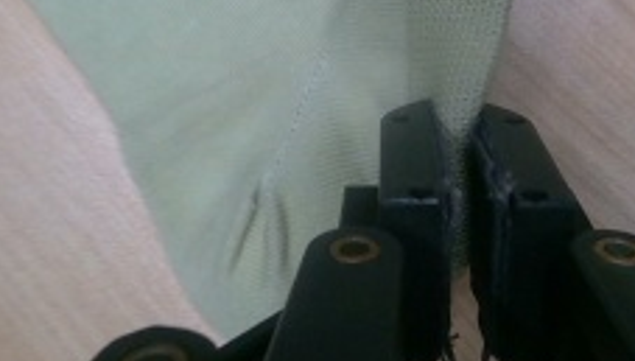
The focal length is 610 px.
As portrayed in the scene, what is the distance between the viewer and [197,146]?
12.7 centimetres

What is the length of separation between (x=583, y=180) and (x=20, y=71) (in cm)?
12.0

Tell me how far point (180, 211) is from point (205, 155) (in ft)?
0.040

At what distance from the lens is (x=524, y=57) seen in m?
0.119

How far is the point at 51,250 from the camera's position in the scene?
0.132 metres

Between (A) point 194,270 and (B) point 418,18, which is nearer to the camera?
(B) point 418,18

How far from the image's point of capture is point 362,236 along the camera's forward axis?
0.076 meters

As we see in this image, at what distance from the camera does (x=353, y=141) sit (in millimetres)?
101

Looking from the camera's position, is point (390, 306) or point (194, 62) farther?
point (194, 62)

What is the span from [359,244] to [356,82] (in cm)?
3.7

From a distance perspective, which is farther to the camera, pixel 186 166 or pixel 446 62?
pixel 186 166

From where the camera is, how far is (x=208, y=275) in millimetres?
122

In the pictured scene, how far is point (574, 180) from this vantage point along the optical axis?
0.116 metres

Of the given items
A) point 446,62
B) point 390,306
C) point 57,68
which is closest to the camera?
point 390,306

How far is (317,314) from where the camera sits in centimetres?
6.3

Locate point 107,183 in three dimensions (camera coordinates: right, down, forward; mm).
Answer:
(-43, 0, 131)

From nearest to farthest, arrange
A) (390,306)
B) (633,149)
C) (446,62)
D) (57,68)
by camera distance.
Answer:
(390,306) < (446,62) < (633,149) < (57,68)

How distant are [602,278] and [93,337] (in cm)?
10.1

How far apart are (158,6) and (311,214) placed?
0.061m

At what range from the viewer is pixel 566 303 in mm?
72

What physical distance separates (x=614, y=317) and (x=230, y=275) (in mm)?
69

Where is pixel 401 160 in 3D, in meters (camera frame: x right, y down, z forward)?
(0.012, -0.003, 0.084)

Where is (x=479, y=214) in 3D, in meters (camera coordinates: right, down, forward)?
(0.024, 0.005, 0.087)
